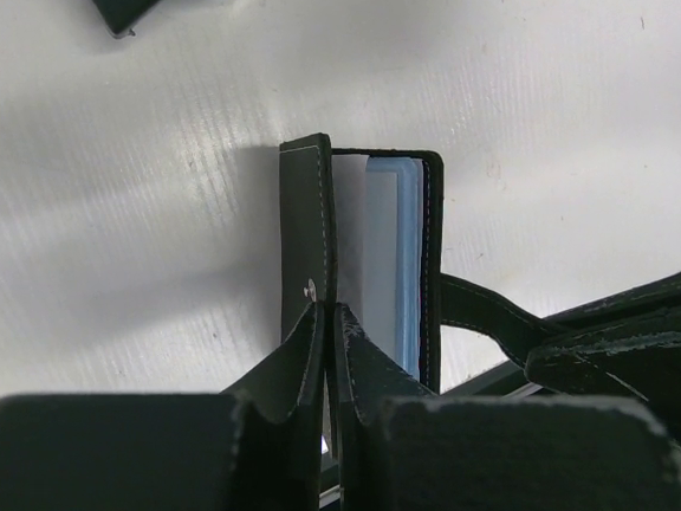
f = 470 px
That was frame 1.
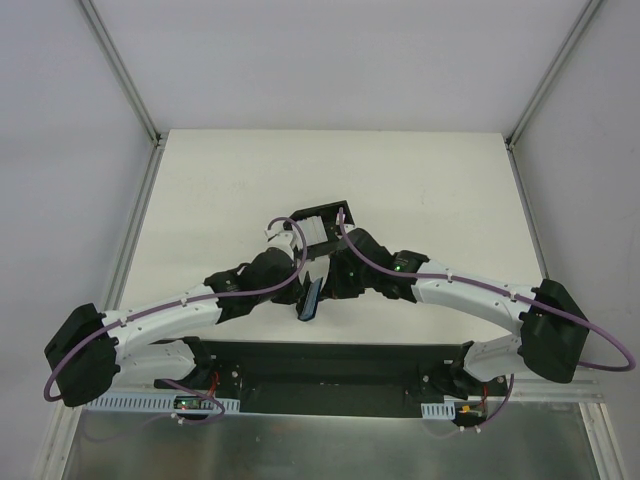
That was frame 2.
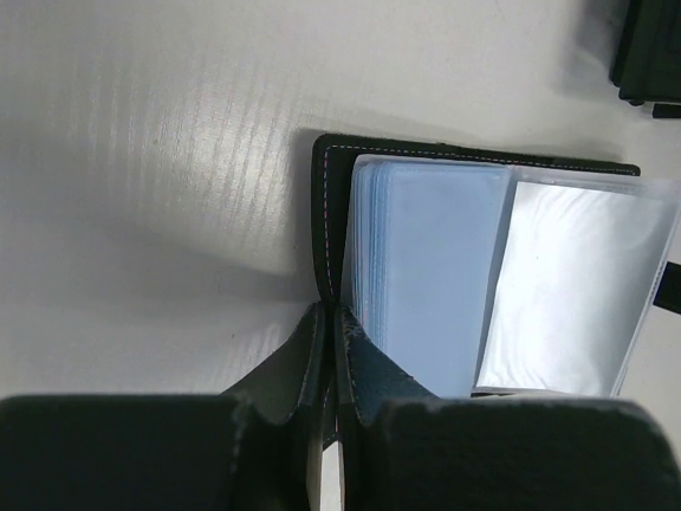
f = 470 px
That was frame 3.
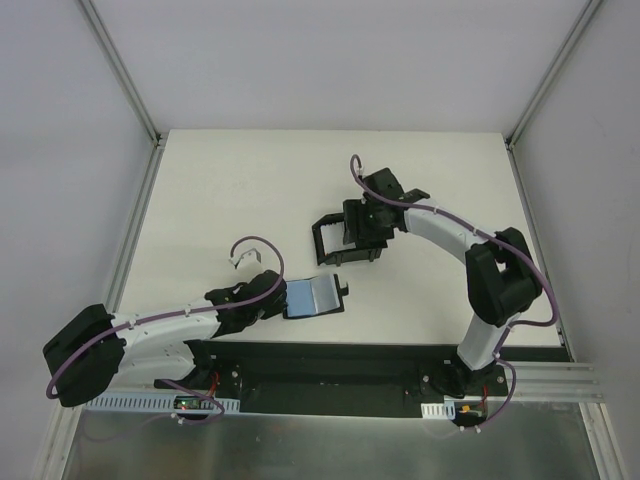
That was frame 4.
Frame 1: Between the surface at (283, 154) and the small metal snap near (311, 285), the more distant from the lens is the surface at (283, 154).
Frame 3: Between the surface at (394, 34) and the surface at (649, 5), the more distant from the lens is the surface at (649, 5).
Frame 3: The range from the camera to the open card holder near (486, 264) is 15 cm.
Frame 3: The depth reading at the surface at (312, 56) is 14 cm.
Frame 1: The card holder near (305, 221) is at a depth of 17 cm.
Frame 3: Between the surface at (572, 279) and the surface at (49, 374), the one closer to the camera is the surface at (49, 374).
